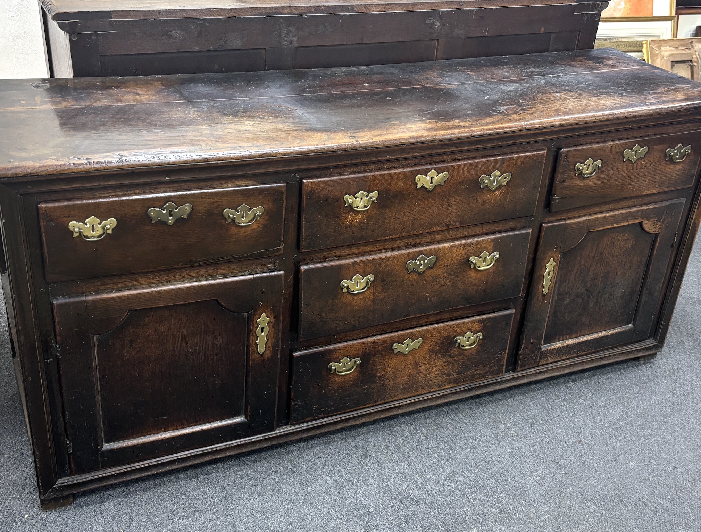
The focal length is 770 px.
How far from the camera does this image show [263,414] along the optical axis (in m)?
1.87

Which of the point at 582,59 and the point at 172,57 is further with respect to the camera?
the point at 582,59

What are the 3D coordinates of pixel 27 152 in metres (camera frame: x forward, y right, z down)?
(1.41, -0.59, -0.21)

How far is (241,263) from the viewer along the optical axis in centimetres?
165

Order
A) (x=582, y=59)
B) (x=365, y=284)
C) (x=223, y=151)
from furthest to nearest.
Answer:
(x=582, y=59), (x=365, y=284), (x=223, y=151)

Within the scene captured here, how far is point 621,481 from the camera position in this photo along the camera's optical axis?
1.95 meters

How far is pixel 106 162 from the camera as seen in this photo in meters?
1.41

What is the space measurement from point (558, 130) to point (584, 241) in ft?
1.23

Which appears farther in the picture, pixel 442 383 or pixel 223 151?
pixel 442 383

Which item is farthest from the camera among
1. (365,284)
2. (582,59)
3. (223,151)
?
(582,59)

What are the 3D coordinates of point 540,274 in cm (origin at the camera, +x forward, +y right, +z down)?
(204, 51, 2)

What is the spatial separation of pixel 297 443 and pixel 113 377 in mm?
547

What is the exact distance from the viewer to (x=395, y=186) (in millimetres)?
1705

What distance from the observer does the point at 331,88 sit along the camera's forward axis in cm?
189

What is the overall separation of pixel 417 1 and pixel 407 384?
1.03 m

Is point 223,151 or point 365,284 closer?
point 223,151

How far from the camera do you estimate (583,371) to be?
93.0 inches

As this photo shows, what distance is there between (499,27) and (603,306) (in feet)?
2.82

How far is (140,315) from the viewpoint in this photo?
1.62m

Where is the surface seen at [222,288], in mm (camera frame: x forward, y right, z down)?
(1648, -275, 47)

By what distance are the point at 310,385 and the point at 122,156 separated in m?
0.75

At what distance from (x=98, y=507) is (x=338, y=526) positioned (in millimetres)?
560

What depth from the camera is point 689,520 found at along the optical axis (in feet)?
6.05
